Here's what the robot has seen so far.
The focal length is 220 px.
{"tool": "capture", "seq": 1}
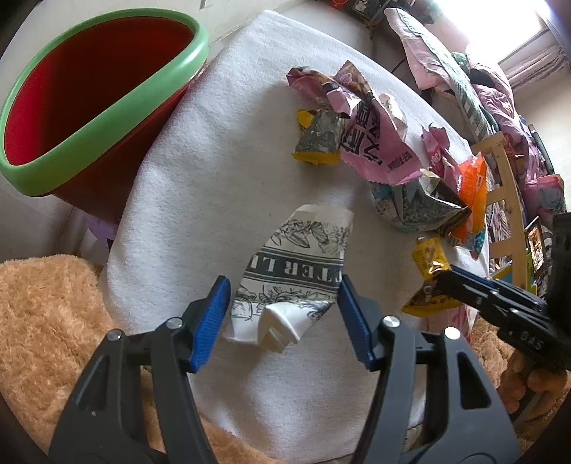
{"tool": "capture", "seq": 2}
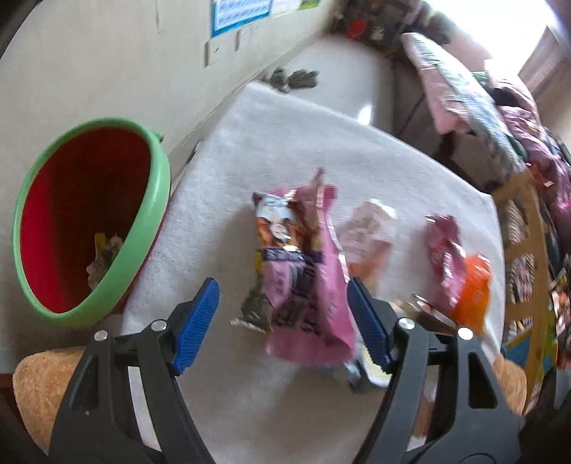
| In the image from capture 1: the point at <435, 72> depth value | 42.7cm |
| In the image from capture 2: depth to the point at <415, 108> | 72.4cm |
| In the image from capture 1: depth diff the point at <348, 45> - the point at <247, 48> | 94.1cm |
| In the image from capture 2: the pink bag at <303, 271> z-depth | 13.1cm |
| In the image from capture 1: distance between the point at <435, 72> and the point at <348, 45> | 106.6cm |
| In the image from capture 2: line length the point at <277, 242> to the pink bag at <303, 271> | 2.5cm |
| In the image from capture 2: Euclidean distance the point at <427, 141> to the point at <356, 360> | 68.8cm |
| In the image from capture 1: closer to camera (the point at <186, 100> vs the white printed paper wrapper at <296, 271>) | the white printed paper wrapper at <296, 271> |
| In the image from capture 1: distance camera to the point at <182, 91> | 12.1cm |
